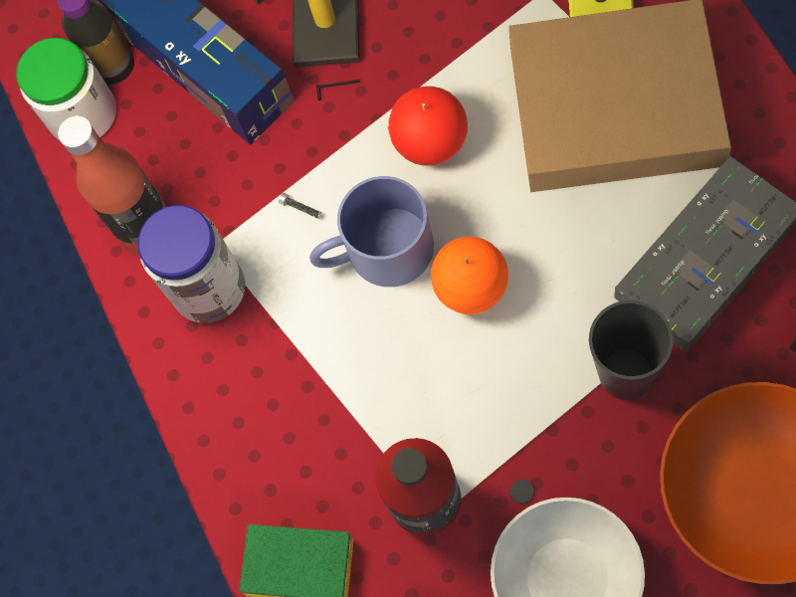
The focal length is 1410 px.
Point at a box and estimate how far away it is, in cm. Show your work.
Position in the image: (618, 96)
Edge pixels: (519, 109), (717, 81)
Apparent size = √((717 − 519)² + (109 − 81)²) = 200 px
True size ≈ 19.6 cm
Distance from the camera = focal length × true size / apparent size = 1410 × 19.6 / 200 = 138.2 cm
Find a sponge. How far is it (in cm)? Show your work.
Position in the image: (296, 562)
Edge pixels: (242, 559), (350, 568)
Apparent size = √((350 − 242)² + (568 − 559)²) = 108 px
True size ≈ 10.0 cm
Distance from the camera = focal length × true size / apparent size = 1410 × 10.0 / 108 = 130.6 cm
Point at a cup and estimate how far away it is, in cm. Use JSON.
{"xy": [629, 347], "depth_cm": 134.1}
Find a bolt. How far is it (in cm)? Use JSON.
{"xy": [298, 206], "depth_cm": 143.0}
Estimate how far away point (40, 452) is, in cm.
217.6
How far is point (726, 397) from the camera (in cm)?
128.8
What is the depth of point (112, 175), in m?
1.29
